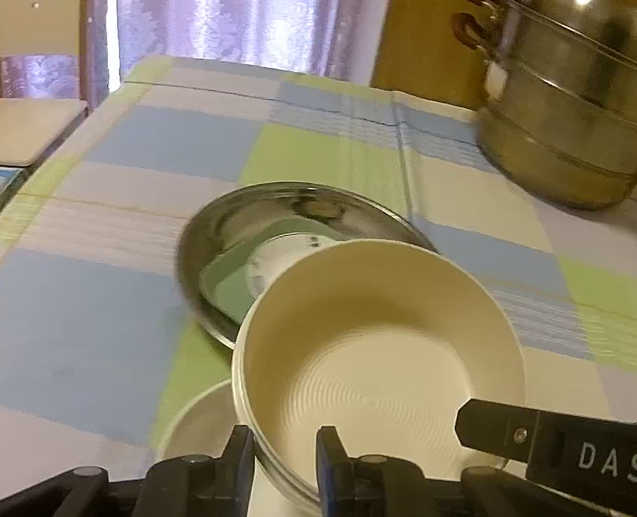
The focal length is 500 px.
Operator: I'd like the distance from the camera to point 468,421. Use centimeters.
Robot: The depth is 16.1 centimeters.
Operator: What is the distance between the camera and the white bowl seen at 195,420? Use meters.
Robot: I'd say 0.233 meters.
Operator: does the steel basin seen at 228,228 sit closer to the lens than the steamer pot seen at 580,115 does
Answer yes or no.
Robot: yes
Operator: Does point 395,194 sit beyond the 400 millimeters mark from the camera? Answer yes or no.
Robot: yes
